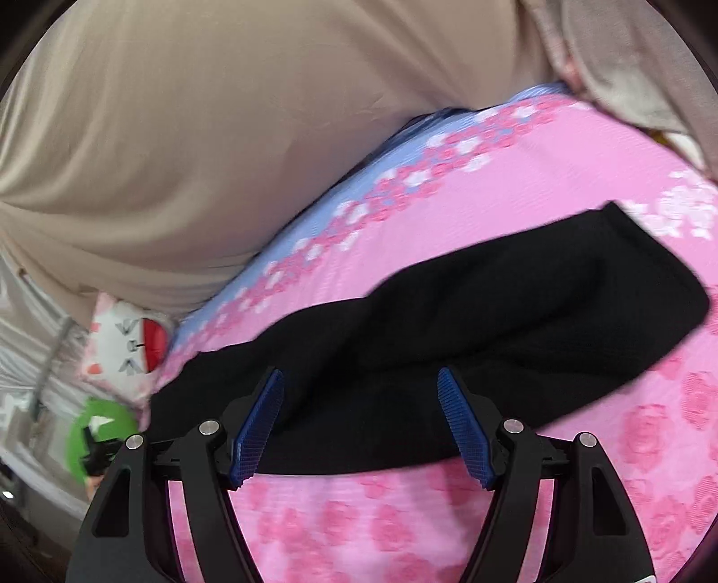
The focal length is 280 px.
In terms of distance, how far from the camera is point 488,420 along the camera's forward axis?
0.076m

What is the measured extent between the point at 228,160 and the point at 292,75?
6.77 inches

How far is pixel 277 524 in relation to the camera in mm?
177

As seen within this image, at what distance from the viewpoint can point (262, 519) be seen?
188mm

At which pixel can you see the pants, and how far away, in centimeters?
(493,323), 15.2 centimeters

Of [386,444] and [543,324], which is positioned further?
[386,444]

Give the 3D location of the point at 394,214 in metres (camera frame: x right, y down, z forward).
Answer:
(0.045, -0.112, 0.345)

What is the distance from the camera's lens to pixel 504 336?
0.150 metres

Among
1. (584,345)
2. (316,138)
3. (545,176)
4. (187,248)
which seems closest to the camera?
(584,345)

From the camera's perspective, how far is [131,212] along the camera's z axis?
0.408 metres

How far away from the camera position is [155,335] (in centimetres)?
77.9

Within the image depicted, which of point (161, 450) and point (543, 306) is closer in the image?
point (161, 450)

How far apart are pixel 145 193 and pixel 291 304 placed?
1.220 ft

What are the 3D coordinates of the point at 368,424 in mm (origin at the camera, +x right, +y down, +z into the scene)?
(6, 86, 183)

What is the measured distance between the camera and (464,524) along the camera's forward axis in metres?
0.108

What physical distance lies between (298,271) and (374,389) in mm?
290

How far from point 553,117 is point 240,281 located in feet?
2.307

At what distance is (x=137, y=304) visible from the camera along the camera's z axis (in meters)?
0.752
